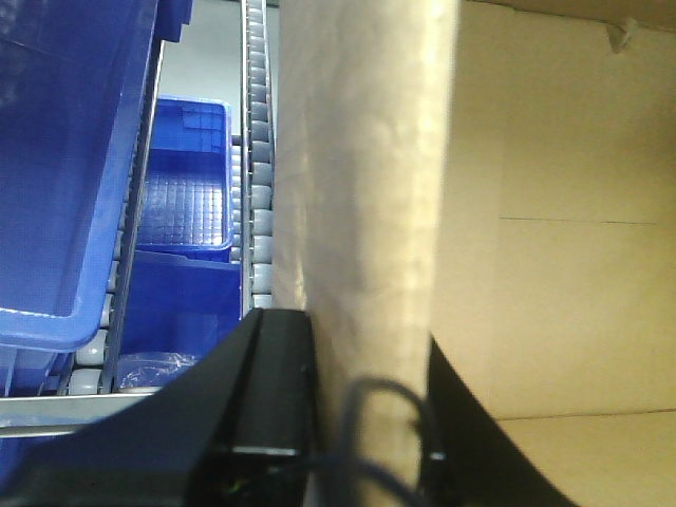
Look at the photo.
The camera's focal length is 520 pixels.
Question: Depth of the box located at (x=370, y=190) from the viewer (cm)?
Answer: 7.2 centimeters

Question: What is the depth value of the spot at pixel (x=581, y=459) (cm)?
Answer: 30.5 centimeters

Question: Ranking the spot at pixel (x=445, y=319) and the spot at pixel (x=270, y=483) by distance from the camera, which comes out farther?
Answer: the spot at pixel (x=445, y=319)

Question: the spot at pixel (x=227, y=393) or the spot at pixel (x=635, y=335) nearer to camera
Answer: the spot at pixel (x=227, y=393)

Question: Which has the larger distance to the camera, the spot at pixel (x=439, y=146) or the spot at pixel (x=68, y=421)?
Answer: the spot at pixel (x=68, y=421)

Question: what's the real distance the box located at (x=370, y=190) to the spot at pixel (x=635, y=335)
(Unit: cm)
Answer: 36.1 centimeters

